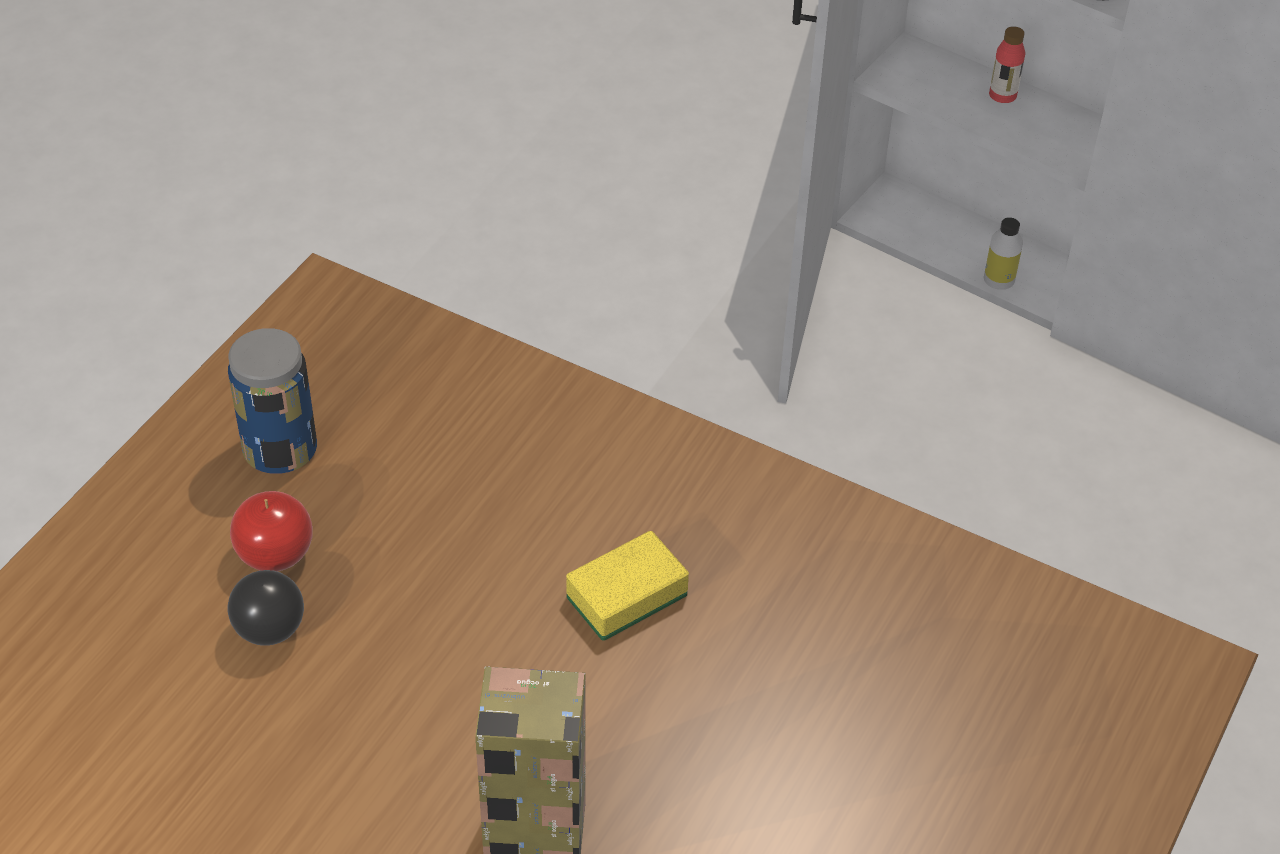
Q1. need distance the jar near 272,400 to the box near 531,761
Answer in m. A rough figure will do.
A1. 0.5 meters

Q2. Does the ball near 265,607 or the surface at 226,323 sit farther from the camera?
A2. the surface at 226,323

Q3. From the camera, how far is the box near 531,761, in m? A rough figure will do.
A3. 1.6 meters

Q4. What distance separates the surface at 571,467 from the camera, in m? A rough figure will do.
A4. 2.0 meters

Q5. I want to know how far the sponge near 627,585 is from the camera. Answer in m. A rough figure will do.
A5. 1.9 meters

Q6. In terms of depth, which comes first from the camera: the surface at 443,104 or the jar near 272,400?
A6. the jar near 272,400

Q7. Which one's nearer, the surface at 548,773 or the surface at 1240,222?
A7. the surface at 548,773

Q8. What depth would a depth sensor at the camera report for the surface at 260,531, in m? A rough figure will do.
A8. 1.9 meters

